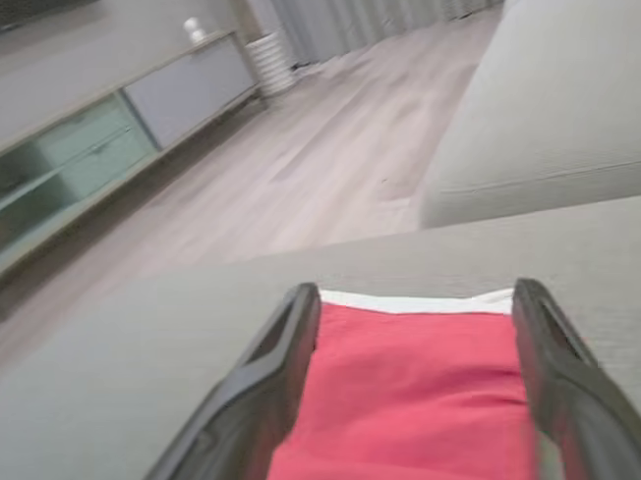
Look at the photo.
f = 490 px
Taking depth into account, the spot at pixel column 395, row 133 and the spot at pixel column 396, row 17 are 7 feet apart.
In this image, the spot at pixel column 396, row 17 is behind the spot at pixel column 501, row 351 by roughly 11 feet.
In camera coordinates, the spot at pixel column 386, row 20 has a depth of 12 feet.
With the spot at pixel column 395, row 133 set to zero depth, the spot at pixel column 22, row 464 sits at -5 feet.
